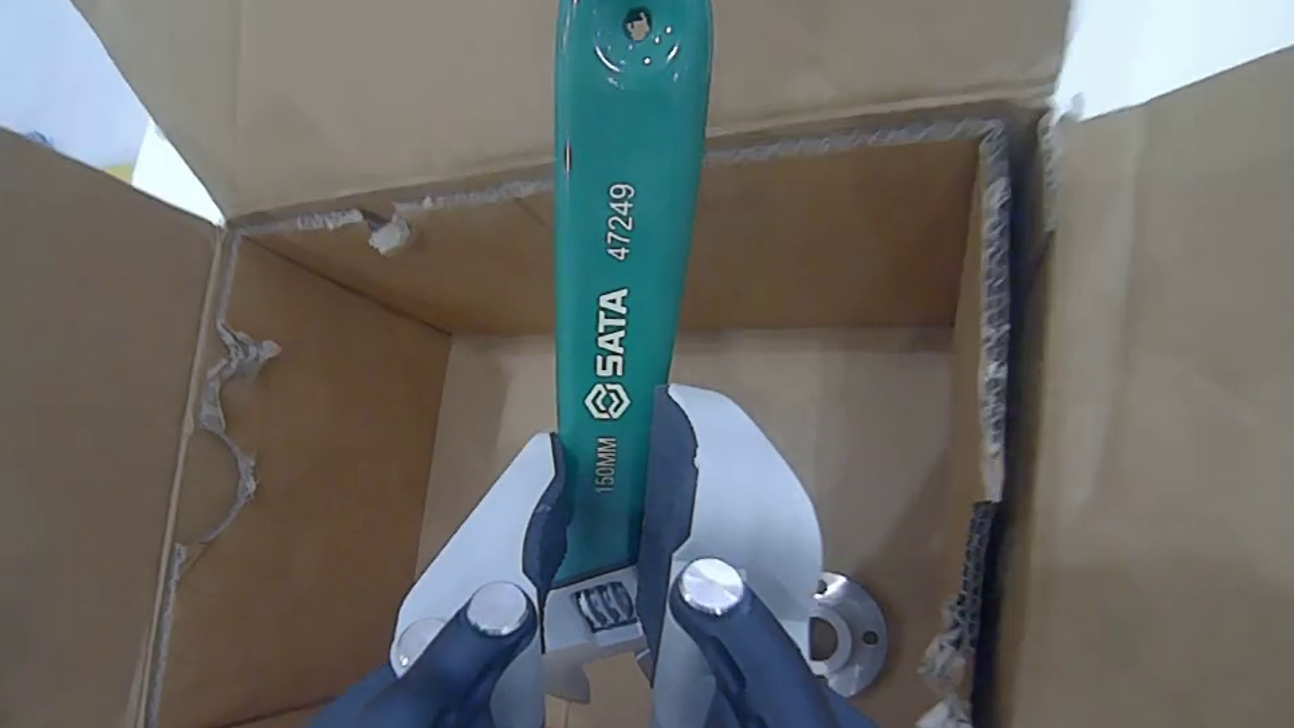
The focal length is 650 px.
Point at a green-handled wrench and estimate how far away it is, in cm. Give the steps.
Position in the image: (620, 246)
Edge pixels: (555, 254), (688, 254)
Apparent size = 688 - 555 = 133 px
Physical size ~ 2.3 cm
Depth = focal length * physical size / apparent size = 650 * 2.3 / 133 = 11.2 cm
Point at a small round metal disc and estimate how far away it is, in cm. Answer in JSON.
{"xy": [846, 603], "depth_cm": 28.3}
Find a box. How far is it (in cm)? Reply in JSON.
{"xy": [144, 467], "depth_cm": 25.6}
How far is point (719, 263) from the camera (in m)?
0.247
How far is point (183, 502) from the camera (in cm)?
26.9
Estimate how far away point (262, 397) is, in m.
0.298
